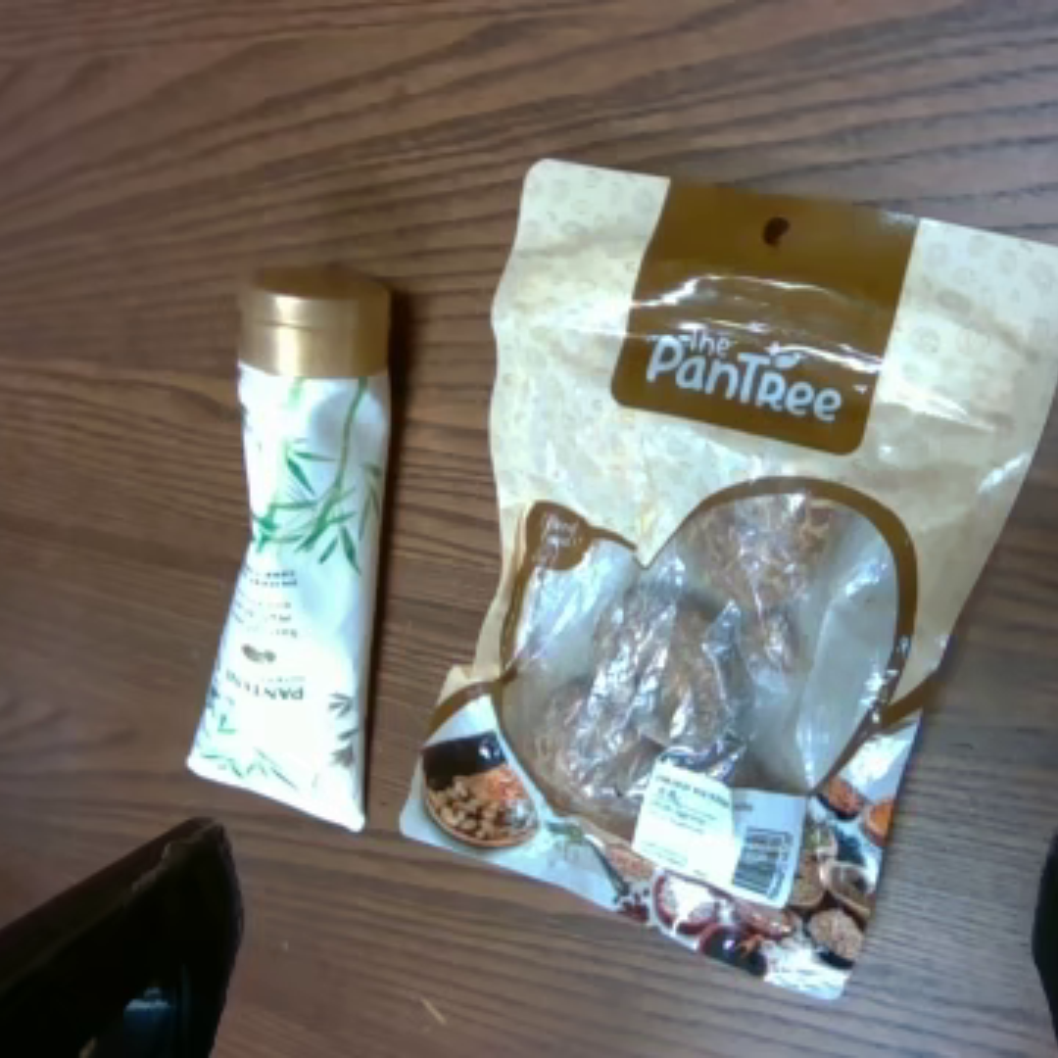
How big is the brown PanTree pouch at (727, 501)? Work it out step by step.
True size ≈ 22.6 cm
Opposite edges: (611, 909), (814, 200)
Apparent size = sqrt((814 - 611)^2 + (909 - 200)^2) = 737 px
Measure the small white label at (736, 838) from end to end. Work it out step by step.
True size ≈ 4.7 cm
Opposite edges: (643, 814), (796, 854)
Apparent size = sqrt((796 - 643)^2 + (854 - 814)^2) = 158 px
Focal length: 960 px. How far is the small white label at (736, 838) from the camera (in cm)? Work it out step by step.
Distance = focal length * true size / apparent size = 960 * 4.7 / 158 = 28.6 cm
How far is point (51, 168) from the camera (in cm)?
38.8
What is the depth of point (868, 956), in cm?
30.3
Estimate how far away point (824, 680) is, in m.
0.275
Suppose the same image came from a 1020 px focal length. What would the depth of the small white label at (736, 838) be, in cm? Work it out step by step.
Distance = focal length * true size / apparent size = 1020 * 4.7 / 158 = 30.3 cm
